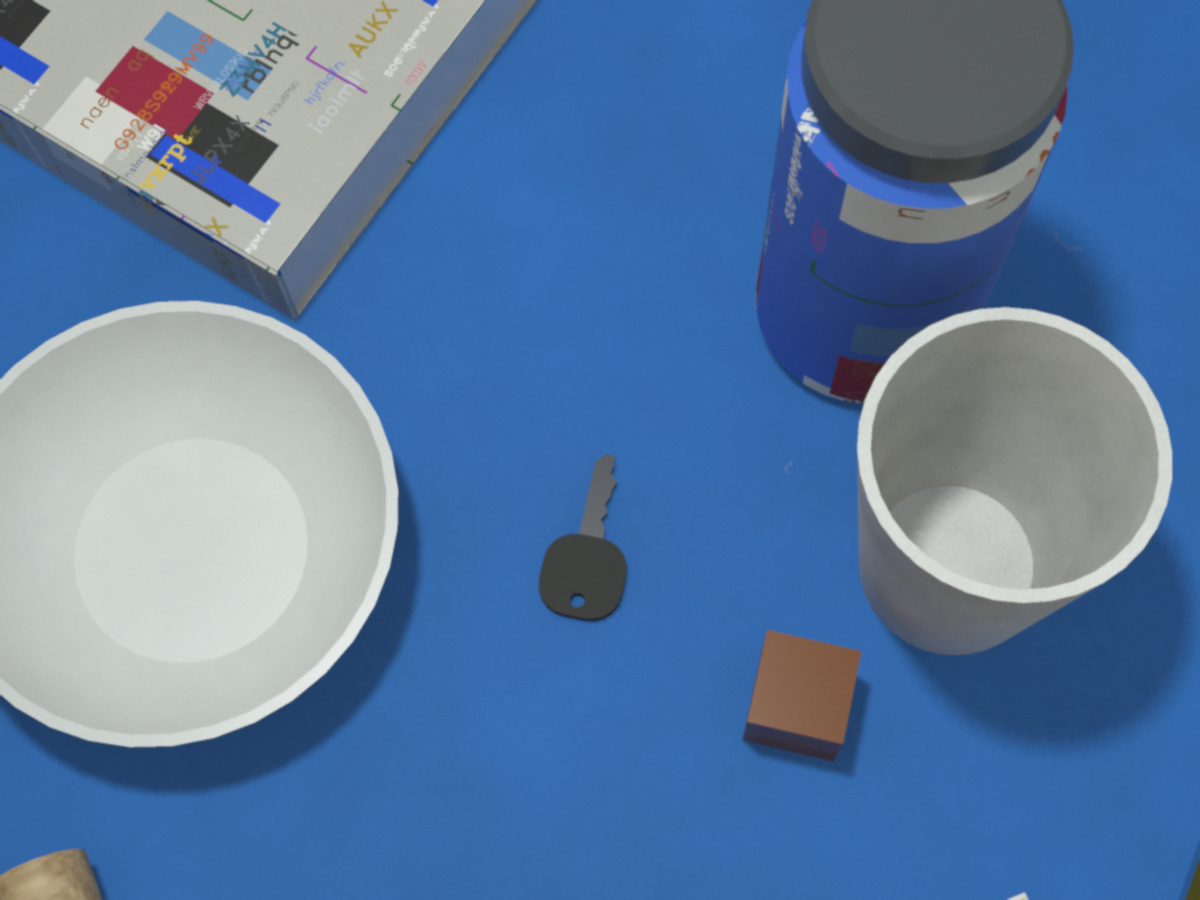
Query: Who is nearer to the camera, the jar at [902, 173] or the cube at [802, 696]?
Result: the jar
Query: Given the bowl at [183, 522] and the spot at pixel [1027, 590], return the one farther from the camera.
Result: the bowl at [183, 522]
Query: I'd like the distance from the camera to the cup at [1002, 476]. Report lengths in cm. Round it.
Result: 51 cm
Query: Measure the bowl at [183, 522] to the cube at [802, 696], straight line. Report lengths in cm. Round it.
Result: 18 cm
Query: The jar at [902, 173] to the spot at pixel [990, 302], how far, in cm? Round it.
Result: 14 cm
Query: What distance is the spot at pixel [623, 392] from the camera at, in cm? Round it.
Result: 54 cm
